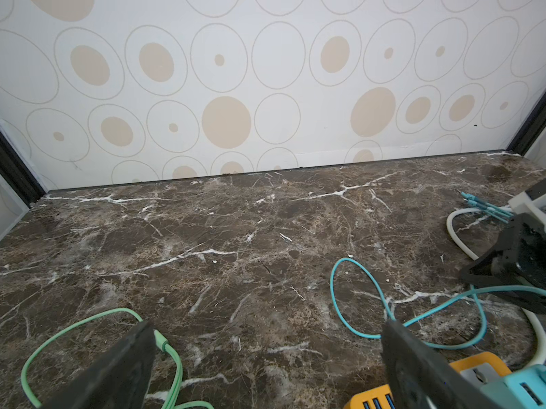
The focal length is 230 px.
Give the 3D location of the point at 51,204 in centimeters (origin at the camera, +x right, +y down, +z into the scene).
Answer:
(-43.8, 0.0, 44.0)

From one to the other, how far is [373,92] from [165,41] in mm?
423

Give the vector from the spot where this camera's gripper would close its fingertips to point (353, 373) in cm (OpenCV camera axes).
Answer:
(8.8, 11.5, 14.8)

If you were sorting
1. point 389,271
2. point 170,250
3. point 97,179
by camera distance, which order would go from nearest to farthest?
point 389,271, point 170,250, point 97,179

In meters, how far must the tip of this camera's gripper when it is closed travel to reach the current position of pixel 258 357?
0.19

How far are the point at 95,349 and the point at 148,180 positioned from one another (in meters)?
0.36

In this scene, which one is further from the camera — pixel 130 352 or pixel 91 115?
pixel 91 115

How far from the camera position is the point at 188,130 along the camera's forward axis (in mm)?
488

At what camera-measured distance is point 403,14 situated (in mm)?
429

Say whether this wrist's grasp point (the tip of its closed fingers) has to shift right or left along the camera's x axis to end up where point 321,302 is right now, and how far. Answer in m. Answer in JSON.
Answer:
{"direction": "right", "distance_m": 0.066}

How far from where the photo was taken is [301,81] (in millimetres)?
471

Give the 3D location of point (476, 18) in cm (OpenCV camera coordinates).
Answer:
(39.1, -33.4, 45.1)

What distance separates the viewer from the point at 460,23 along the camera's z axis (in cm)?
45.3

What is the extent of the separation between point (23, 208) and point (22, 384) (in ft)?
1.36

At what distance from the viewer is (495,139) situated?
24.59 inches

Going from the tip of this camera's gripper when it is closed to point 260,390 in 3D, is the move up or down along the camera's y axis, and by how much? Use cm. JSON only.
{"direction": "down", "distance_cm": 12.4}

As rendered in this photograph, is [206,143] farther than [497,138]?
No

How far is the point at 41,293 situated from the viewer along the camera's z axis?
30.3cm

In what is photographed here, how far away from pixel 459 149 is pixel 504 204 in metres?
0.24

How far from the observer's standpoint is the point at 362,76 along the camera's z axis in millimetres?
484

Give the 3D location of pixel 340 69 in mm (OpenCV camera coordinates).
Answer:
(136, -257, 469)

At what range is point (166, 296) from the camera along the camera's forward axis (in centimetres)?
30.2

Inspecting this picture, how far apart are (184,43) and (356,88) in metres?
0.35

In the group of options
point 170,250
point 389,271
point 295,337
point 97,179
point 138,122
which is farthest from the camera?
point 97,179

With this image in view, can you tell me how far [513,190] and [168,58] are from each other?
0.71m

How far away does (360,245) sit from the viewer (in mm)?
368

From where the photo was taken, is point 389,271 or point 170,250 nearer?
point 389,271
